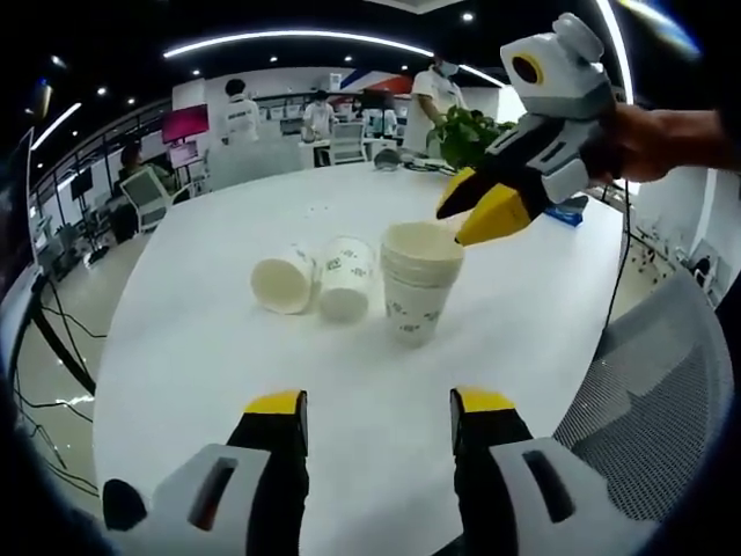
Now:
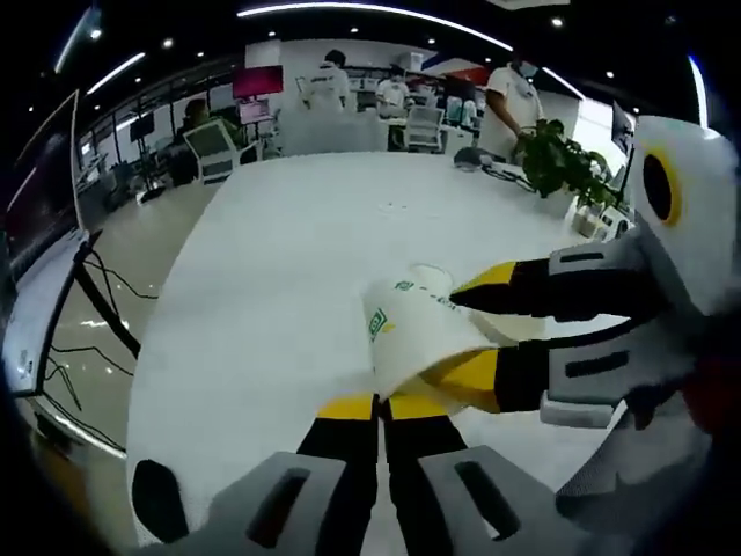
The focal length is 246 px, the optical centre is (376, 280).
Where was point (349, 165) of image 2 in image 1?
[274, 186]
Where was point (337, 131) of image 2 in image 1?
[261, 157]
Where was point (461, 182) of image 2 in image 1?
[383, 181]
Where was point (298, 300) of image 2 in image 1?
[231, 303]
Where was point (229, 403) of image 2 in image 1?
[177, 407]
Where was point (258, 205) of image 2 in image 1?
[193, 235]
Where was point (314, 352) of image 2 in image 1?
[249, 344]
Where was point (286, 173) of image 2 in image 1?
[217, 204]
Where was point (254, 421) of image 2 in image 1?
[200, 419]
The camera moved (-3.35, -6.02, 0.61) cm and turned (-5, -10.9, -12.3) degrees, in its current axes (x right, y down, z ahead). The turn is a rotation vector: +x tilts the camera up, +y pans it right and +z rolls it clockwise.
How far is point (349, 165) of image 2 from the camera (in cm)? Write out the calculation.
In image 1: (274, 186)
Lens distortion: too large to triangulate
Estimated depth ≈ 83.9 cm
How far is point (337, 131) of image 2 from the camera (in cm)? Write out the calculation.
In image 1: (261, 157)
Lens distortion: too large to triangulate
Estimated depth ≈ 94.3 cm
